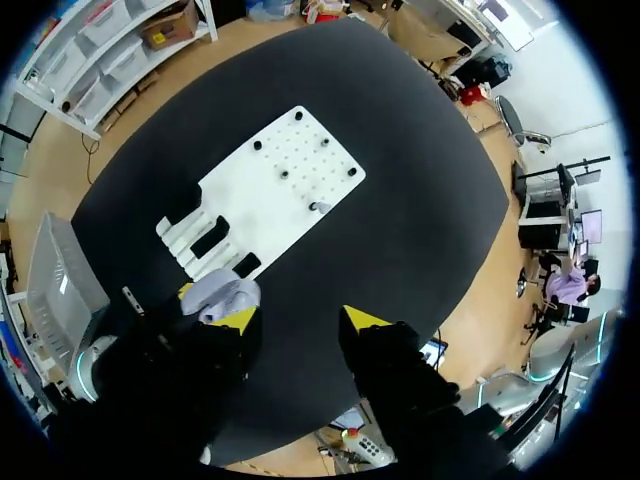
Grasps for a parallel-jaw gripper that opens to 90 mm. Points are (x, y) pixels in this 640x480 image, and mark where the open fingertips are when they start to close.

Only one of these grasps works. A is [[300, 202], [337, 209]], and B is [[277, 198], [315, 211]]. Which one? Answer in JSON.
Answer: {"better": "A", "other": "finger_hits_object"}

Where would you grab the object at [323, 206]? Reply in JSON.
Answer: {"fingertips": [[314, 221], [321, 197]]}

